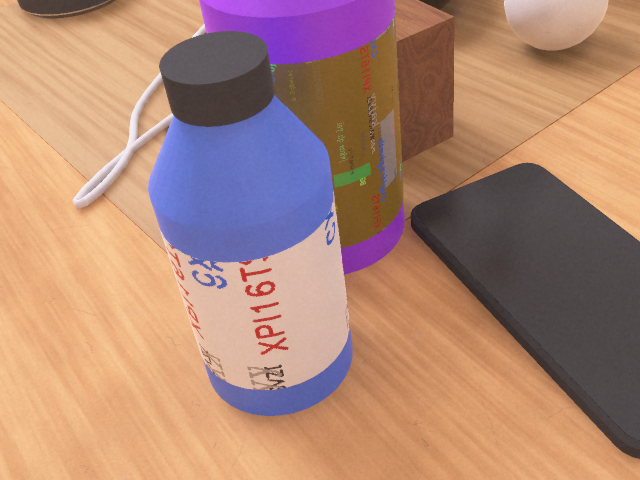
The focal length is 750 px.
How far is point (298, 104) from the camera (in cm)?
26.3
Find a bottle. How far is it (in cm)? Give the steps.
Pixel: (250, 229)
Endpoints: (166, 249), (333, 197)
Apparent size = √((333 - 166)² + (249 - 197)²) = 175 px
True size ≈ 5.4 cm
Distance = focal length × true size / apparent size = 750 × 5.4 / 175 = 23.1 cm
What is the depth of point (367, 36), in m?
0.256
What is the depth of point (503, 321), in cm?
28.4
